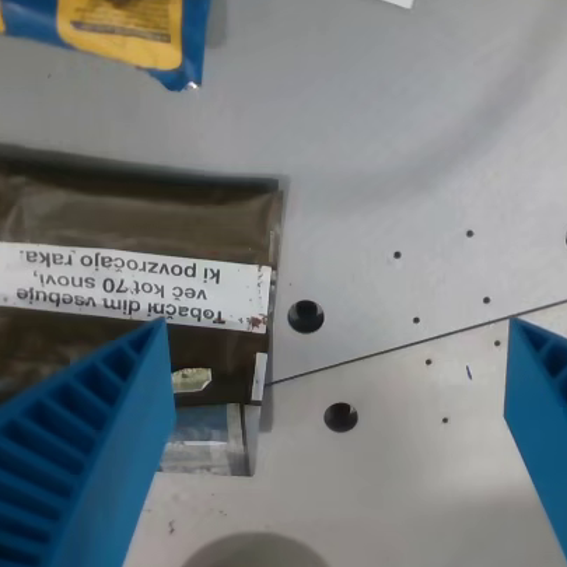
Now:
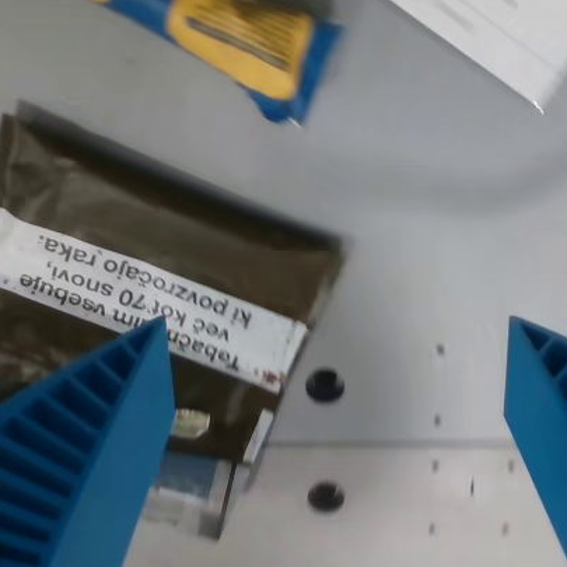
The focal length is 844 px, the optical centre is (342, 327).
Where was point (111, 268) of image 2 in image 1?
[87, 262]
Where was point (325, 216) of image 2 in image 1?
[255, 163]
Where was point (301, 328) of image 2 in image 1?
[267, 270]
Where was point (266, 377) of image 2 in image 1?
[251, 322]
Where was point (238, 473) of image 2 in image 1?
[248, 412]
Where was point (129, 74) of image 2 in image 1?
[48, 89]
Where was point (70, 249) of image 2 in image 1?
[48, 256]
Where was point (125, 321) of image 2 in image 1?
[115, 306]
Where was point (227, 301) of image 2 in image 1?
[195, 264]
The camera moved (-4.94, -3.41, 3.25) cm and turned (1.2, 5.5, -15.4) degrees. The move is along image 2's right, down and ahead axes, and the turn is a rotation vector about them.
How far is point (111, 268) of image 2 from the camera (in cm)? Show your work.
Same point in image 1: (87, 262)
Lens distortion: small
With the camera's turn undone = (87, 262) rotated by (-1.2, -5.5, 15.4) degrees = (23, 199)
Parallax in x = 23 - 111 = -88 px
Pixels from centre = 23 - 342 = -319 px
Depth = (focal length * move right - pixels from centre * move ahead) / parallax = (844 * (-4.94) - (-319) * 3.25) / (-88) = (-4169.36 - (-1036.75)) / (-88) = -3132.61 / (-88) = 35.6 cm
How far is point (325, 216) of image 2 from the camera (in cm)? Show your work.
Same point in image 1: (255, 163)
Lens distortion: small
With the camera's turn undone = (255, 163) rotated by (-1.2, -5.5, 15.4) degrees = (219, 151)
Parallax in x = 219 - 325 = -106 px
Pixels from centre = 219 - 342 = -123 px
Depth = (focal length * move right - pixels from centre * move ahead) / parallax = (844 * (-4.94) - (-123) * 3.25) / (-106) = (-4169.36 - (-399.75)) / (-106) = -3769.61 / (-106) = 35.6 cm
